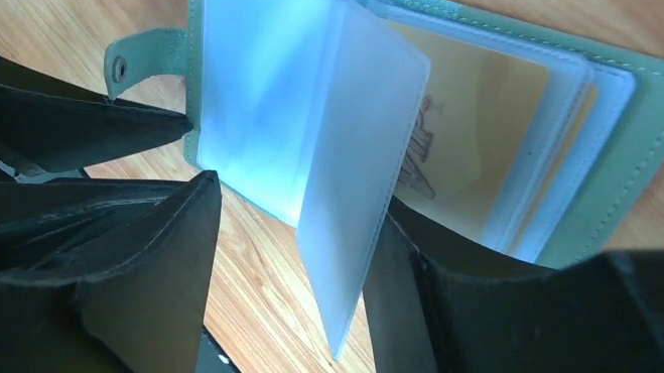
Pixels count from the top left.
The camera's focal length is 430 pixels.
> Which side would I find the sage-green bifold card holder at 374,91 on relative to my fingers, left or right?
Right.
